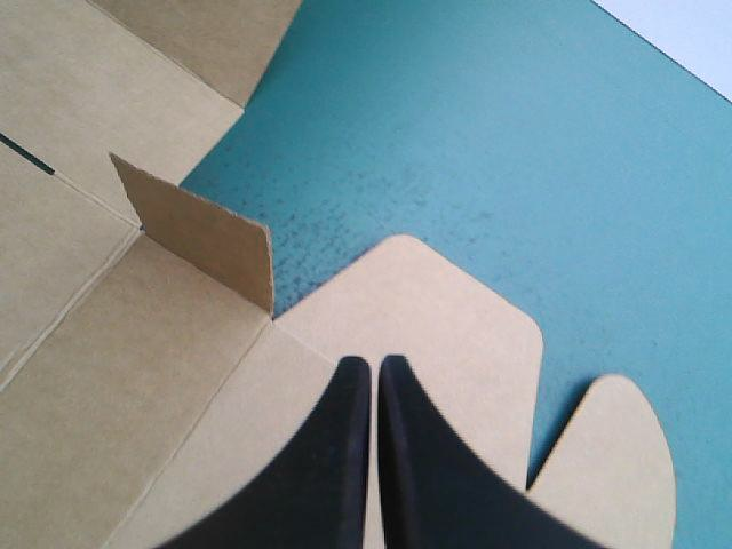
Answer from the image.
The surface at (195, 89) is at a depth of 37.6 centimetres.
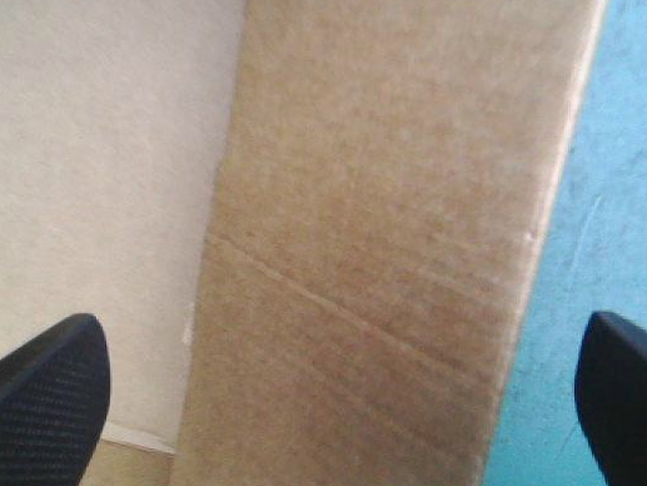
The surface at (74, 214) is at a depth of 23.4 centimetres.
